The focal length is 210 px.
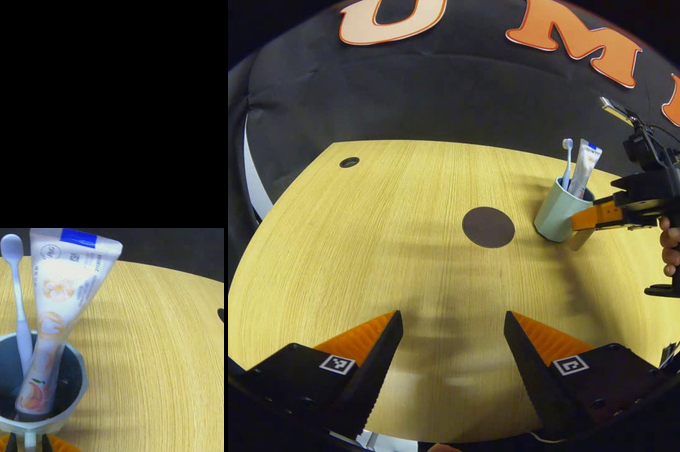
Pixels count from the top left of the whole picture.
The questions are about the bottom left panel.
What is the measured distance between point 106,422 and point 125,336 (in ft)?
0.442

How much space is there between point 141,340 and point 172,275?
0.231 meters

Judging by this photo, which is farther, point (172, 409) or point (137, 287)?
point (137, 287)

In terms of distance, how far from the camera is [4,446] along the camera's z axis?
94 millimetres

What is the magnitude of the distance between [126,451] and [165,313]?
24.6 centimetres

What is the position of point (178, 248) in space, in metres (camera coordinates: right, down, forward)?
(0.173, -0.219, 0.392)

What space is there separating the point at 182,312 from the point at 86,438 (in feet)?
0.932

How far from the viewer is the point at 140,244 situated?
0.376 metres

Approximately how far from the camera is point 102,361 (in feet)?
0.827

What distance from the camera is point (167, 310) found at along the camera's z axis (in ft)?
1.137

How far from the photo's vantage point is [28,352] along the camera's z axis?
134mm

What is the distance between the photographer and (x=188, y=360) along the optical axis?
0.298m

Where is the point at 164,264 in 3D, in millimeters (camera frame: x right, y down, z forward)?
(137, -188, 427)

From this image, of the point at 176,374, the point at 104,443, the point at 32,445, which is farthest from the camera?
the point at 176,374

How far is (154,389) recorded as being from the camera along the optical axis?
0.253 m

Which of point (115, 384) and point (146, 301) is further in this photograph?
point (146, 301)

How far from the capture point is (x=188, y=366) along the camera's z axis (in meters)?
0.291
